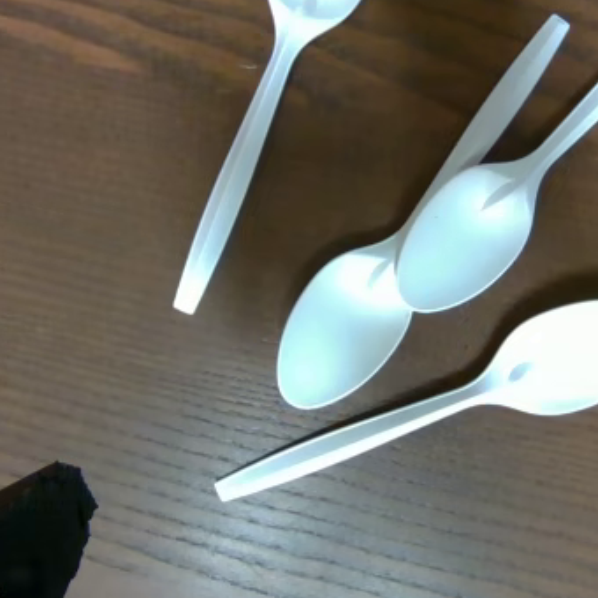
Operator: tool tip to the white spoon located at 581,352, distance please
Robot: 130 mm
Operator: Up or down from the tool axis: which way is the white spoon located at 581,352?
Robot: down
